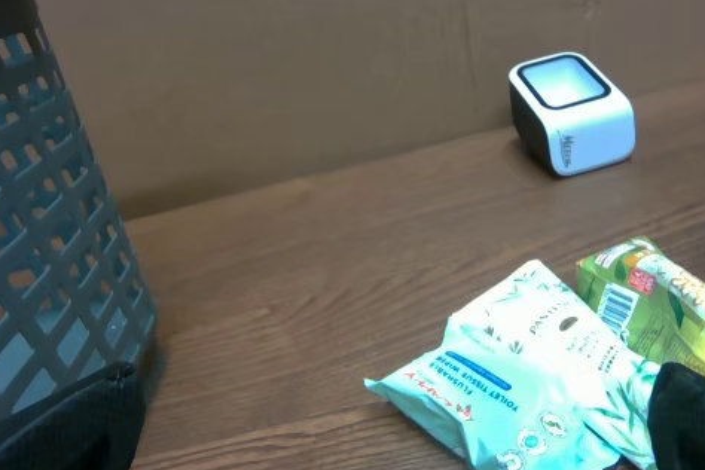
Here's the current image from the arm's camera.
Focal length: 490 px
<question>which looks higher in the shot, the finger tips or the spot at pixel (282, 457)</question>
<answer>The finger tips.</answer>
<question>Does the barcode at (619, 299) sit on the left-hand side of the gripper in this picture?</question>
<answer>Nope</answer>
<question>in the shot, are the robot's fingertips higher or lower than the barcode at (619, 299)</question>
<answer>Lower.</answer>
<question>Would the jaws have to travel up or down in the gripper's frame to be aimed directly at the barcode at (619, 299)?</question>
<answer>Down.</answer>
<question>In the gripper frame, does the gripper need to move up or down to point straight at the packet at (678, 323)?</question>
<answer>Down.</answer>
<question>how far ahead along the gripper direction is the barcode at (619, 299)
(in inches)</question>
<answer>About 6.5 in.</answer>
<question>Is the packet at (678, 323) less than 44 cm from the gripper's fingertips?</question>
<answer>Yep</answer>
